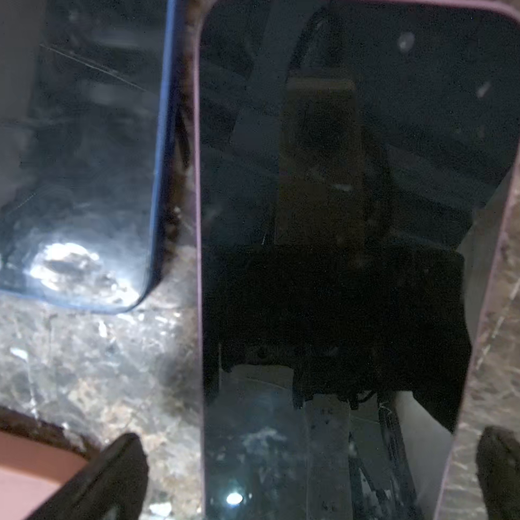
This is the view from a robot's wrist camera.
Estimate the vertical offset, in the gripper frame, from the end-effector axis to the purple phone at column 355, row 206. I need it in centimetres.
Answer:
up 5.8
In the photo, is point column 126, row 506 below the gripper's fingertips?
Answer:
yes
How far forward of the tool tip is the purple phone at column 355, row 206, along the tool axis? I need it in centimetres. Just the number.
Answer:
1.6
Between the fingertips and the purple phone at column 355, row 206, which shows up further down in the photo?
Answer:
the fingertips
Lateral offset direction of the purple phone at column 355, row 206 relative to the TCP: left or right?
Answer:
right
